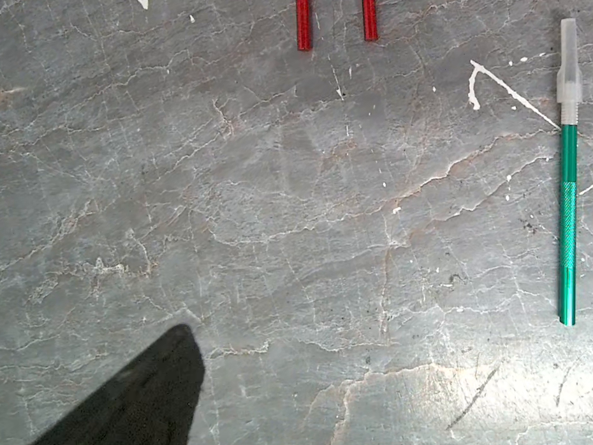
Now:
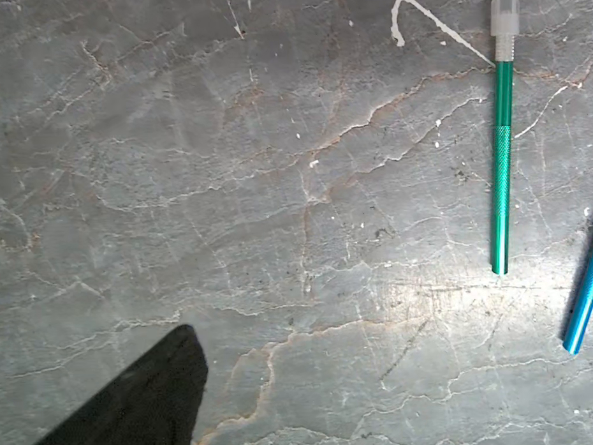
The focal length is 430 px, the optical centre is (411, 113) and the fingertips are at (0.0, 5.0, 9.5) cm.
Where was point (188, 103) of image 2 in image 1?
[293, 153]
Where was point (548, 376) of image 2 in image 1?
out of view
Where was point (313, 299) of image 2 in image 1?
[389, 339]
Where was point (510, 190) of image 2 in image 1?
[576, 244]
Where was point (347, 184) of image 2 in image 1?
[425, 231]
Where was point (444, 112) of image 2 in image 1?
[514, 169]
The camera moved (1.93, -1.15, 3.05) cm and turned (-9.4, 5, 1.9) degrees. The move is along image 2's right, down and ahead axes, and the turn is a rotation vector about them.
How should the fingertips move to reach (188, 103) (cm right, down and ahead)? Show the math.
Match in image 1: (293, 153)
Lens distortion: small
Without the rotation = (293, 153) rotated by (9.4, -5, -1.9) degrees = (252, 87)
Parallax in x = 252 - 188 = 64 px
Pixels from centre = 252 - 411 = -159 px
Depth = (focal length · move right - pixels from centre · move ahead) / parallax = (430 · 1.93 - (-159) · 3.05) / 64 = (829.9 - (-484.95)) / 64 = 1314.85 / 64 = 20.5 cm
Right of the camera = (x - centre x) · depth / focal length = (188 - 411) · 20.5 / 430 = -10.6 cm
Down from the camera = (y - centre y) · depth / focal length = (103 - 113) · 20.5 / 430 = -0.5 cm
From the fingertips = (right, down, depth) - fingertips = (-10.6, -0.5, 20.5) - (0.0, 5.0, 9.5) = (-10.6, -5.5, 11.0) cm
Between the fingers? no
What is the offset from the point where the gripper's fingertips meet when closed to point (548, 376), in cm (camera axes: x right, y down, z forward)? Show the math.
Match in image 1: out of view, so can't triangulate
Depth ≈ 21.3 cm
Right of the camera ≈ 6.8 cm
Down from the camera ≈ 12.2 cm
From the fingertips = (right, down, depth) - fingertips = (6.8, 12.2, 21.3) - (0.0, 5.0, 9.5) = (6.8, 7.2, 11.8) cm
Between the fingers? no
